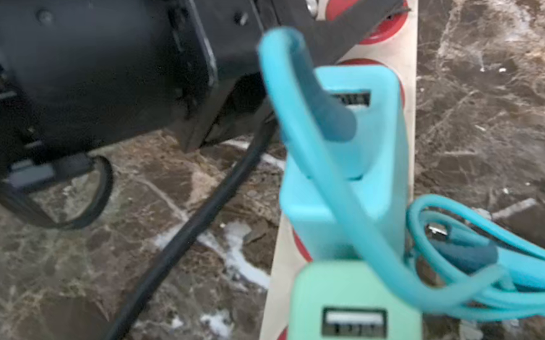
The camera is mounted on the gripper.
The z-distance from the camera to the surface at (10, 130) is 4.2 inches.
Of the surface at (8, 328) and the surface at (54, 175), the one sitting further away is the surface at (8, 328).
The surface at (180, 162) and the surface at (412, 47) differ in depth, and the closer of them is the surface at (412, 47).
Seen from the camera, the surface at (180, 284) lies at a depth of 7.1 inches.
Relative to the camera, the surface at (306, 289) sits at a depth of 3.2 inches.
